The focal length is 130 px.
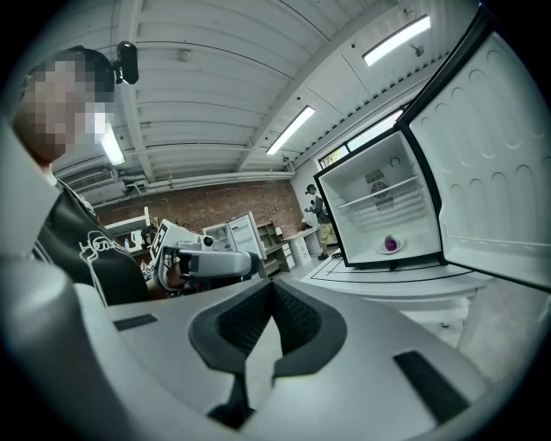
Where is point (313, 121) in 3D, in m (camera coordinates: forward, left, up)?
(2.393, -0.833, 2.082)

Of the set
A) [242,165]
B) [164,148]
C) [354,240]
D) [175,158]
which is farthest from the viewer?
[242,165]

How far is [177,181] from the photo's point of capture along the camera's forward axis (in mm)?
2149

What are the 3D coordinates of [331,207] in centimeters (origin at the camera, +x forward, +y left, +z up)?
(56.1, -25.6, 4.9)

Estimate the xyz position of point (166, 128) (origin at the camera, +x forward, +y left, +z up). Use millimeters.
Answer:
(1328, 1570, 1287)

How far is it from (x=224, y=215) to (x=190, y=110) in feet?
7.148

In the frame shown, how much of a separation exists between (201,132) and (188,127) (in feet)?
0.724

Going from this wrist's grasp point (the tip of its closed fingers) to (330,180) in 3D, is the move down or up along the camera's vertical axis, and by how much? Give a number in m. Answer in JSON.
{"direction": "up", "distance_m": 0.230}

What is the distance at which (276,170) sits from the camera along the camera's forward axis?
13.310 feet

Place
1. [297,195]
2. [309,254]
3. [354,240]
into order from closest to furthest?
1. [354,240]
2. [309,254]
3. [297,195]

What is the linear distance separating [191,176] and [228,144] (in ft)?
3.807

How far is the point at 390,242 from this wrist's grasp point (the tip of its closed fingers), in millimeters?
545

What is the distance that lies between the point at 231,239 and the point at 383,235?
86.79 inches

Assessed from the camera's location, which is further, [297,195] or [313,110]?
[297,195]

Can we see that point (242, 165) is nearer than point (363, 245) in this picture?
No

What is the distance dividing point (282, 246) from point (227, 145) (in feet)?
8.215

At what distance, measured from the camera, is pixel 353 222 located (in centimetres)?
63.9

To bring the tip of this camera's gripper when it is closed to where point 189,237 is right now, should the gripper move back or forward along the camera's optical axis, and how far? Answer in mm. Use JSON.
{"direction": "forward", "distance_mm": 86}

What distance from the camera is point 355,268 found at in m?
0.552

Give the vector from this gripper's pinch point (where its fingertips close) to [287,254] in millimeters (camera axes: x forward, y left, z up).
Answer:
(2962, -311, -832)

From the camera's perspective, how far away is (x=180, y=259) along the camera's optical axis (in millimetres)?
147

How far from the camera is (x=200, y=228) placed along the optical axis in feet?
8.465

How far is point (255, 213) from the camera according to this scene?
338.8cm

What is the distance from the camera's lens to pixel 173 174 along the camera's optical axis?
93.05 inches

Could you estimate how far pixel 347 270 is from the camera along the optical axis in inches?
22.38

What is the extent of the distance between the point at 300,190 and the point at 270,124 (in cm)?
250.9

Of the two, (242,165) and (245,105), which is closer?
(245,105)
